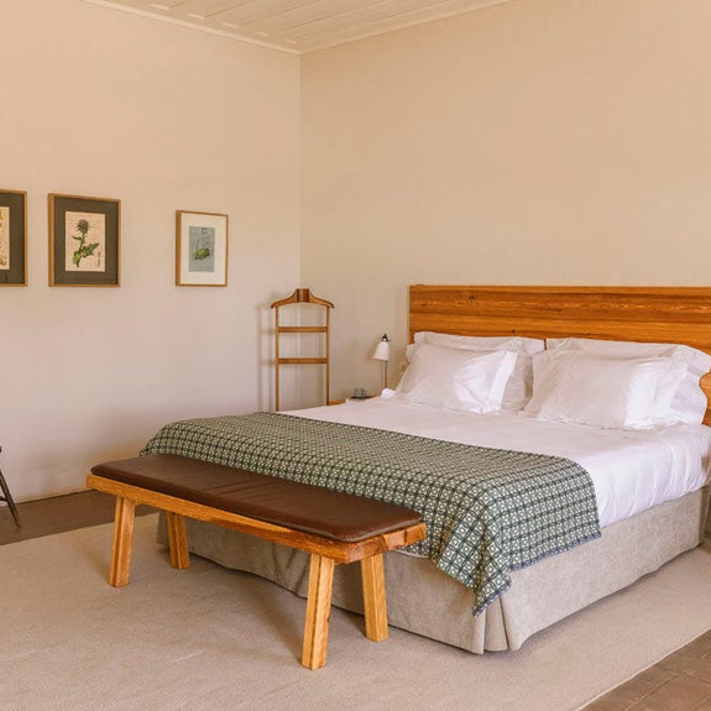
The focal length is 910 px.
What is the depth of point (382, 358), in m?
5.852
